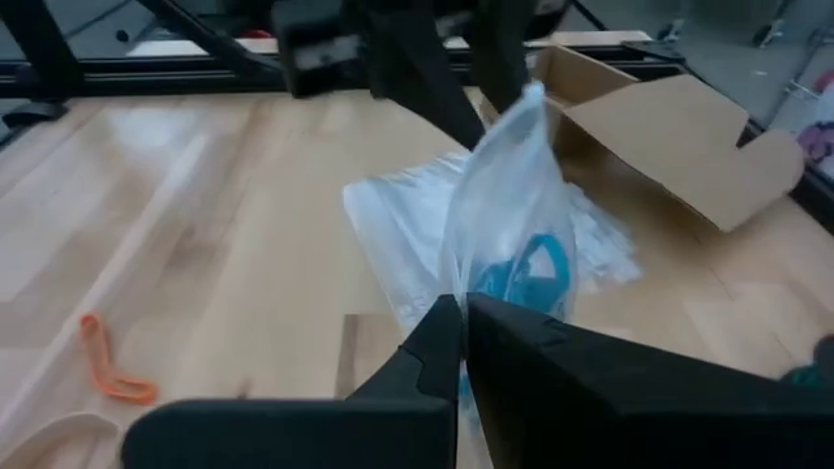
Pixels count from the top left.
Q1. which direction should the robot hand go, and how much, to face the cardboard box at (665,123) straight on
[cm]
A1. Right 19.3 centimetres / up 2.2 centimetres.

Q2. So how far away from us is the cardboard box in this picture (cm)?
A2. 34.8 centimetres.

